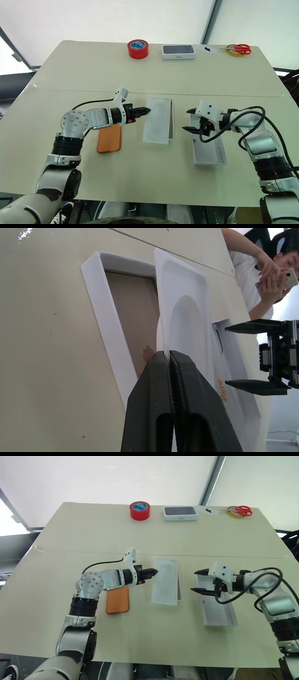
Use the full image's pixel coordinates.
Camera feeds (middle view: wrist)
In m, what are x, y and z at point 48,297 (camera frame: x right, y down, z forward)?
(-0.064, -0.027, 0.116)

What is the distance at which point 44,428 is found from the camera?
0.10 m

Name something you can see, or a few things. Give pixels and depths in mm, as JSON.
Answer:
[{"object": "person", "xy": [261, 270], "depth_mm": 853}]

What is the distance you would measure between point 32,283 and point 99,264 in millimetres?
46

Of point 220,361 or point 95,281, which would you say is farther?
point 220,361

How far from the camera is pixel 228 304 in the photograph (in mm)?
454

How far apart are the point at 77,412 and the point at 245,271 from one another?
42.32 inches

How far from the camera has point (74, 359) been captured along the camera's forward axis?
118 millimetres

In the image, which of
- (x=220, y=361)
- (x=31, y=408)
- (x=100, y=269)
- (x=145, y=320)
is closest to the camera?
(x=31, y=408)

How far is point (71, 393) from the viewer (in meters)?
0.11

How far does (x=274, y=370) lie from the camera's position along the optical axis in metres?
0.23

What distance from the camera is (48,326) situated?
11.2 cm

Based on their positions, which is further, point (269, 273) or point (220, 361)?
point (269, 273)

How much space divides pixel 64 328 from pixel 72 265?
0.05 m

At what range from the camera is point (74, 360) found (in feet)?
0.39

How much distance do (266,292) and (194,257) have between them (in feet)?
2.12

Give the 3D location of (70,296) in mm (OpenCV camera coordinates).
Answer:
(-55, -31, 127)

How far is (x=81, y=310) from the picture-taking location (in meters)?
0.13
